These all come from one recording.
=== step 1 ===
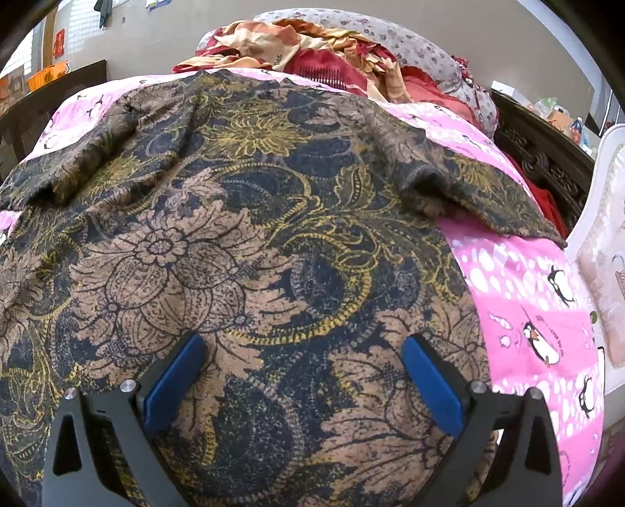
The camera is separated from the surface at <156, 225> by 14.8 centimetres.
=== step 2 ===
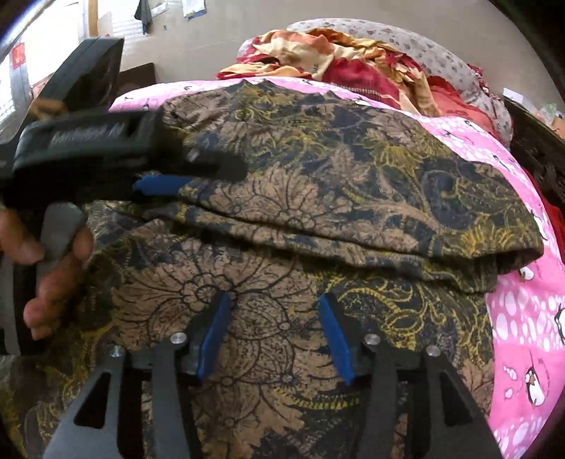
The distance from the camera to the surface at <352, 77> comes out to 50.7 centimetres.
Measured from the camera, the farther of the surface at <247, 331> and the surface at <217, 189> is the surface at <217, 189>.
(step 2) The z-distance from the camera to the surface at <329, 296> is 11.3 centimetres.
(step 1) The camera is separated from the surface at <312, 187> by 19.2 centimetres.
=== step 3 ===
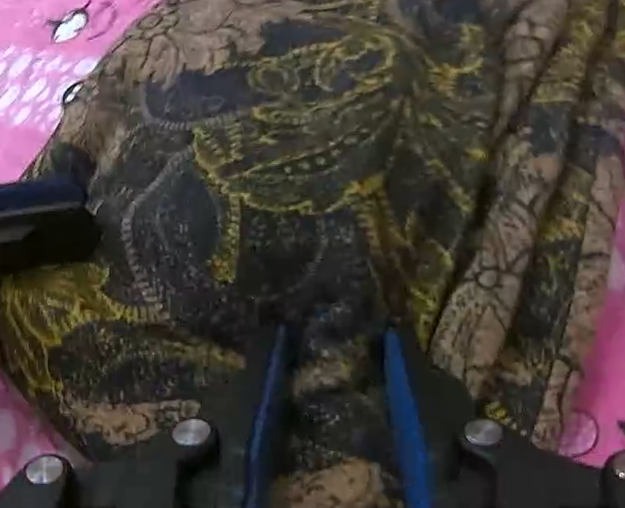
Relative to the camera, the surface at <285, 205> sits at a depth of 13.0 centimetres.
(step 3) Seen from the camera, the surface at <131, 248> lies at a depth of 13.9 centimetres.
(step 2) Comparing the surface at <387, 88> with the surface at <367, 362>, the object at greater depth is the surface at <387, 88>.
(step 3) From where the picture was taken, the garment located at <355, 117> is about 13.7 centimetres away.
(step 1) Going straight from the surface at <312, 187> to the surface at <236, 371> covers 15.0 centimetres.
